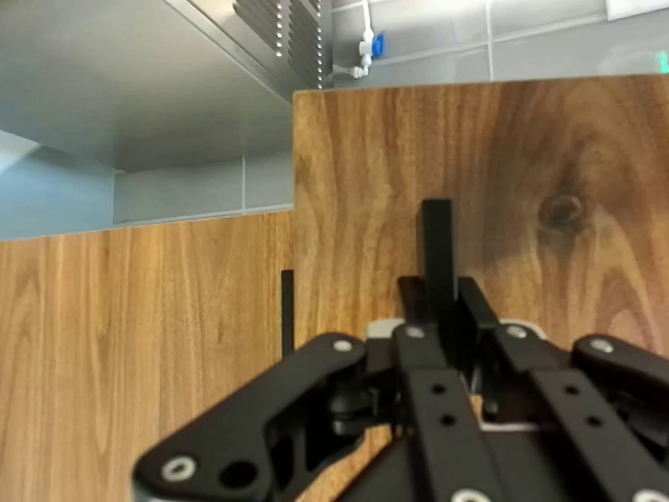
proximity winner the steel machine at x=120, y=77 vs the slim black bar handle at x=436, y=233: The slim black bar handle
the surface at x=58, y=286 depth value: 0.510 m
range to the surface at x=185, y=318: 0.455 m
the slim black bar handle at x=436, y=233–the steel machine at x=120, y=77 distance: 0.485 m
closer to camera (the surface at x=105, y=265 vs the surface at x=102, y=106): The surface at x=105, y=265
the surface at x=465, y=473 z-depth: 0.073 m
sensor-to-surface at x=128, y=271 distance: 0.484 m
